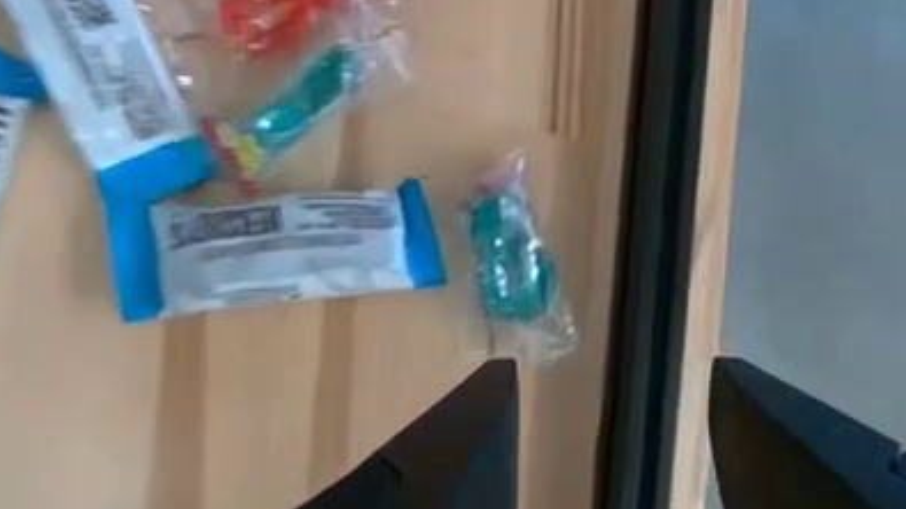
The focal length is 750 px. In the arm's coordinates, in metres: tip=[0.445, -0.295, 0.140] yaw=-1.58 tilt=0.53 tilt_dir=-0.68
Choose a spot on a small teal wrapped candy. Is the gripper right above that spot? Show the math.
Small teal wrapped candy: pixel (512, 271)
Going straight down, the gripper lands at: (440, 338)
Offset right in the picture ≈ 0.020 m
Offset up in the picture ≈ 0.022 m
Picture right, in the arm's axes = (cos(yaw), sin(yaw)) = (cos(-1.58), sin(-1.58)) = (-0.009, -1.000)
Picture up, in the arm's axes = (-sin(yaw), cos(yaw)) = (1.000, -0.009)
Move = offset right * picture right + offset up * picture up = 0.020 * (-0.009, -1.000) + 0.022 * (1.000, -0.009) = (0.022, -0.020) m
Goal = tip + move = (0.445, -0.295) + (0.022, -0.020) = (0.467, -0.315) m
Length of the move = sqrt(0.022^2 + (-0.020)^2) = 0.030 m
Lined up (within 0.02 m)? 0.030 >= 0.02, so no
